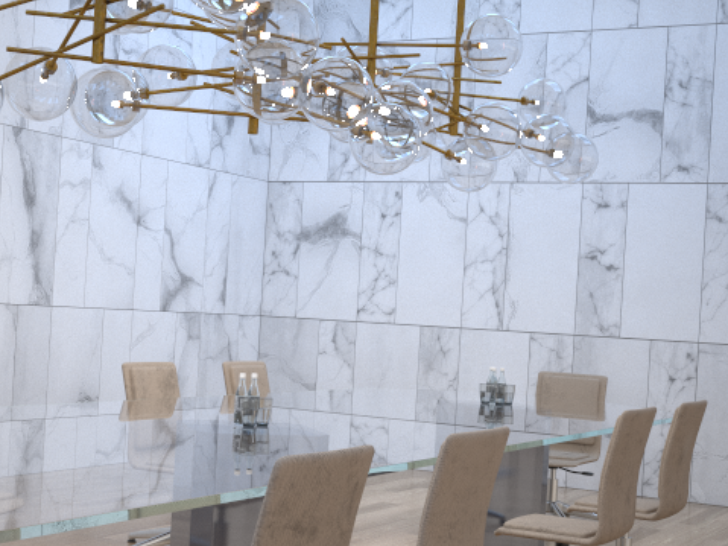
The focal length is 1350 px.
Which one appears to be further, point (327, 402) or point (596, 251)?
point (596, 251)

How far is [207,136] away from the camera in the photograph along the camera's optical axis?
1159 centimetres

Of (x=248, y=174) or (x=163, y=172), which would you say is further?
(x=248, y=174)

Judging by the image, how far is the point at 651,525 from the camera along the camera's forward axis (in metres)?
9.27

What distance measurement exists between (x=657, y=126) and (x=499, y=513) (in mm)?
4280

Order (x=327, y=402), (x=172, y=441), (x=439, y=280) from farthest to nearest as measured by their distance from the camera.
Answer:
(x=439, y=280) → (x=327, y=402) → (x=172, y=441)

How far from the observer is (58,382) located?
9913mm

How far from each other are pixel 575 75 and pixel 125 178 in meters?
3.79

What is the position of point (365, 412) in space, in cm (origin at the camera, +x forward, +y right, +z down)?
(673, 1, 70)

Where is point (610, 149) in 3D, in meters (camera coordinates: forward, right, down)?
(11.11, 1.99, -1.00)

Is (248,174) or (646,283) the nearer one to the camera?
(646,283)

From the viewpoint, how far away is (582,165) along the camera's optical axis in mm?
7249

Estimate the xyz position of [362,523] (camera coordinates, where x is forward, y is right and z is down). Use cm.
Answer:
(851, -1, 159)

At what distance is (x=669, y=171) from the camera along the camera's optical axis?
1088cm

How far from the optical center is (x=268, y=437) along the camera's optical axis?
16.9 feet

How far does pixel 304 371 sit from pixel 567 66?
3.56 meters

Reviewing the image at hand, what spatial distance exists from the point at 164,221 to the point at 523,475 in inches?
172

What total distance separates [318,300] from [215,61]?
20.0 ft

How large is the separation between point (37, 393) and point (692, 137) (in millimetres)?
5444

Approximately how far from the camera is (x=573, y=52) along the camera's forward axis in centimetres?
1129

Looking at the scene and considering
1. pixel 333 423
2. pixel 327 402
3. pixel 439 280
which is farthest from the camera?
pixel 439 280

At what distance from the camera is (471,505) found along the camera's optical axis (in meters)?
4.21

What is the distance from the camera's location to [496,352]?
37.5 feet
